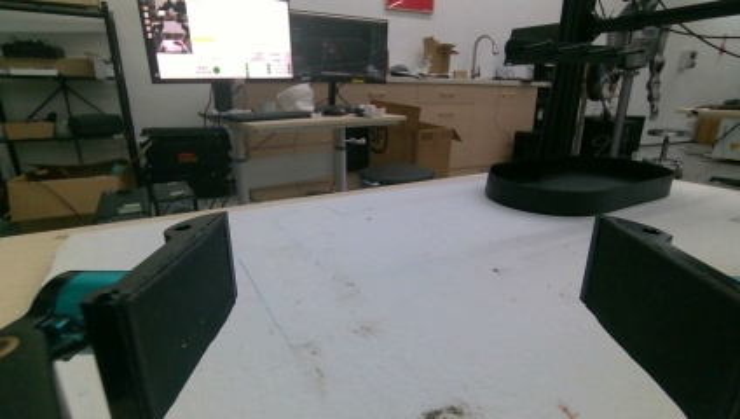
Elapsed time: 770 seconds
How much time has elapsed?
770 seconds have elapsed.
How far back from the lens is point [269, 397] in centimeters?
17.6
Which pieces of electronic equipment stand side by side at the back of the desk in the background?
Two monitors
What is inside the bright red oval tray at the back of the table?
The tray is black, not red, and nothing can be seen inside it.
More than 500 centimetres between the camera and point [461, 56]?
No
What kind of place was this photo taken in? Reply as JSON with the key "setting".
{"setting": "a workshop or robotics lab"}
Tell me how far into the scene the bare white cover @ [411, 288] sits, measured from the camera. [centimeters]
27.9
